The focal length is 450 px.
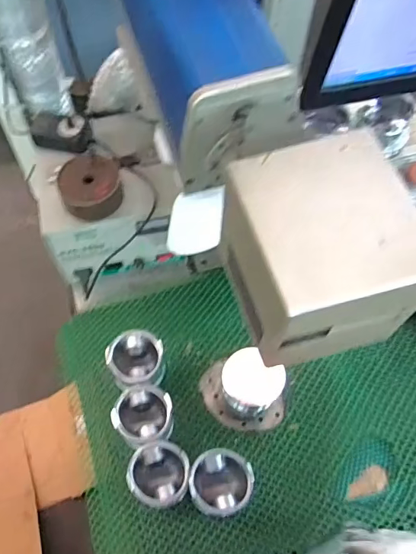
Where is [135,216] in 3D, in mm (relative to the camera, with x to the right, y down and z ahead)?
(-111, -80, 666)

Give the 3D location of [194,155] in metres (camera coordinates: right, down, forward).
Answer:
(-0.015, -0.095, 0.396)

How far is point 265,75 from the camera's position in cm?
36.7

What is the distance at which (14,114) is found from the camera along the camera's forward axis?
2.449 feet

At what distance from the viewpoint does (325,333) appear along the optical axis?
296 mm

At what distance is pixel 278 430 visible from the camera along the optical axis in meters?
0.623

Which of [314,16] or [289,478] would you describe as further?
[289,478]

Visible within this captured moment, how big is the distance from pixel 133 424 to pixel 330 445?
274 mm

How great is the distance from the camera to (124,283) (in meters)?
0.775

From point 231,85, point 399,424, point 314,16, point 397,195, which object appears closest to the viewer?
point 397,195

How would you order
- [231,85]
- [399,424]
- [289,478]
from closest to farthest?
1. [231,85]
2. [289,478]
3. [399,424]

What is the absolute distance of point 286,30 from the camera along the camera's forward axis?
0.492m

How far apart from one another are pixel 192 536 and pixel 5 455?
3.264ft

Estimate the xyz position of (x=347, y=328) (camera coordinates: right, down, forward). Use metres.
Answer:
(0.087, 0.037, 0.300)

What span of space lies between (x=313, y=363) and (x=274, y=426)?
114mm

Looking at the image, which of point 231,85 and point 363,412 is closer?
point 231,85

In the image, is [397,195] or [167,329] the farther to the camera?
[167,329]

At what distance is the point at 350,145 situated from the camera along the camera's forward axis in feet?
1.035

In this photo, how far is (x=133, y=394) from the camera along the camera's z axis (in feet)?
1.911

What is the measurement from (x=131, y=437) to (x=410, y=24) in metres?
0.548

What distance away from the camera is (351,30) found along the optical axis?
0.532 m

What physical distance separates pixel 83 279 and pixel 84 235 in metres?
0.092

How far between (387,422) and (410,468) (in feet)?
0.216
